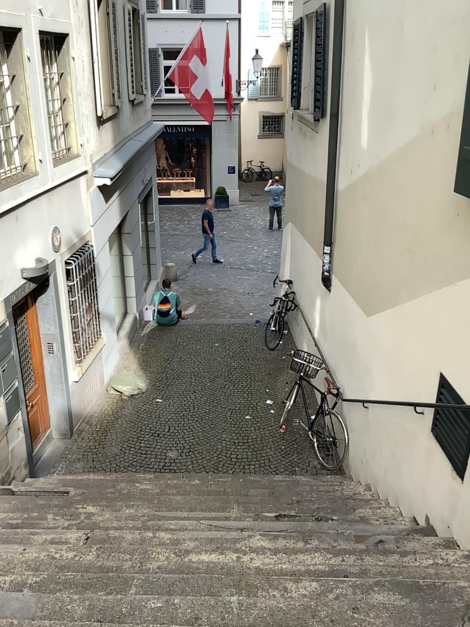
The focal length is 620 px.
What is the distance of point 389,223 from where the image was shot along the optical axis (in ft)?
15.5

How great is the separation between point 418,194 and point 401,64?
0.88 meters

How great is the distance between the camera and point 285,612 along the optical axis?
246 centimetres

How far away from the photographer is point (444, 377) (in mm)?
3968

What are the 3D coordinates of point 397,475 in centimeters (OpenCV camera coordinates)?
(128, 127, 480)

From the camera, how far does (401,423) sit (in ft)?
15.5

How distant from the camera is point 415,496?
4.49 metres

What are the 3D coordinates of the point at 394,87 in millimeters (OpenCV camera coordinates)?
(1113, -1571, 4306)

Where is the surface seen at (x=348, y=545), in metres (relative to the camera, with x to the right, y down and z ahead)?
(0.68, 1.38, 3.64)

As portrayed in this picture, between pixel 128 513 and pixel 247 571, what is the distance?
1.72 metres

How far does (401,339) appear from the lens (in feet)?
15.4

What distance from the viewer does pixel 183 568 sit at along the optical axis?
123 inches

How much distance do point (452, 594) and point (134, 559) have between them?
1622mm

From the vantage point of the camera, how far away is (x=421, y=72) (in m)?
4.05

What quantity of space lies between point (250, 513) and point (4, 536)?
5.67 feet

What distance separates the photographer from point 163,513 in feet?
15.0
